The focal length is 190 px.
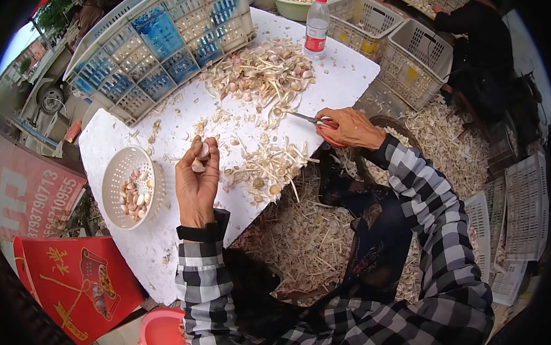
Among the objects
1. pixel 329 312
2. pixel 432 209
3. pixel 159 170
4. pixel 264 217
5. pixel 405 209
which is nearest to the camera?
pixel 432 209

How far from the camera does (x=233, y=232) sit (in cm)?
39.2

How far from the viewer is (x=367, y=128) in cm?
32.2

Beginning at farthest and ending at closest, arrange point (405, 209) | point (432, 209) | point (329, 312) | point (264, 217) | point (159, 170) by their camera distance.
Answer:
point (264, 217) > point (159, 170) > point (329, 312) > point (405, 209) > point (432, 209)

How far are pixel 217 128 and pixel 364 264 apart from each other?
46.3 centimetres

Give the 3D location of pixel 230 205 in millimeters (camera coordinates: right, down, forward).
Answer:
(-99, 73, 409)

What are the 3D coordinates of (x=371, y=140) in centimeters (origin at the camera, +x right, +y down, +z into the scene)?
(17.3, -5.8, 31.0)

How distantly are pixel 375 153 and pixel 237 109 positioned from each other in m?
0.343

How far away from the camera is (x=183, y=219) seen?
0.255 m

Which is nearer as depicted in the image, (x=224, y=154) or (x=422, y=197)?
(x=422, y=197)

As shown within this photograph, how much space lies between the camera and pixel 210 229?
266mm

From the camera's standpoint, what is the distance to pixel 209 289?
8.90 inches

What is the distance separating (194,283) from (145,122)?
48.0cm

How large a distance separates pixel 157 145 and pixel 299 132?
1.252ft

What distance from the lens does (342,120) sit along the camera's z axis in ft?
1.138

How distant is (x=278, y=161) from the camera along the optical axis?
0.427m

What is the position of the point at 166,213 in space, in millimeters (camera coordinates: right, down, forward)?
(-264, 102, 402)

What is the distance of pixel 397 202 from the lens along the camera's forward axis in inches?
11.59

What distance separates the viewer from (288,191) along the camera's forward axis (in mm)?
693

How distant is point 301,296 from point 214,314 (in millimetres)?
515

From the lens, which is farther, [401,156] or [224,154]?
[224,154]

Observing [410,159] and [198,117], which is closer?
[410,159]

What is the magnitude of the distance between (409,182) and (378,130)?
0.113 metres
